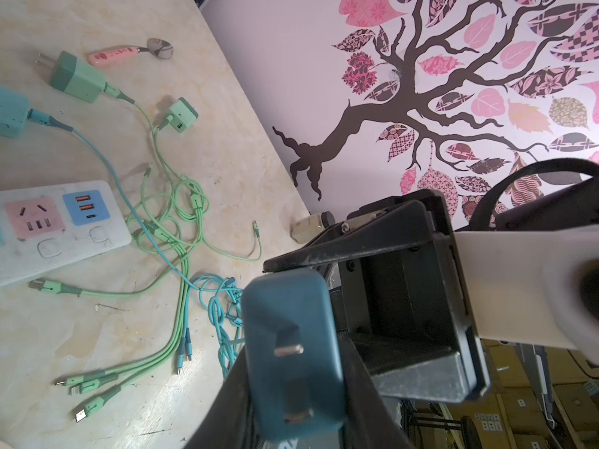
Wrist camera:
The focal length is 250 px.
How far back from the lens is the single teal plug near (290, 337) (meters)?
about 0.074 m

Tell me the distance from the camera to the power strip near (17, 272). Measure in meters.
about 0.212 m

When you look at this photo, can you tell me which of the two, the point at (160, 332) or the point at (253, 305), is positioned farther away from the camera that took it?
the point at (160, 332)

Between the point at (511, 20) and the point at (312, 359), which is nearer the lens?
the point at (312, 359)

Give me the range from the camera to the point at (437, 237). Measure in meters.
about 0.130 m

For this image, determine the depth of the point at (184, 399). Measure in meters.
about 0.321 m

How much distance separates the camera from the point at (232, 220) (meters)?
about 0.484 m

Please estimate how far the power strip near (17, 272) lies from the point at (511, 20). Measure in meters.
about 0.867 m

